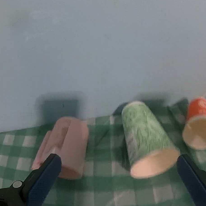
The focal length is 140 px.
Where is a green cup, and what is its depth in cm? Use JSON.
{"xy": [147, 140], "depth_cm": 20.4}
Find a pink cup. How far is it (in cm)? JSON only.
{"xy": [67, 147], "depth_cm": 19.7}
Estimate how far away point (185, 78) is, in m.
0.310
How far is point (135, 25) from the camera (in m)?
0.196
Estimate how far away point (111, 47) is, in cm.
21.8
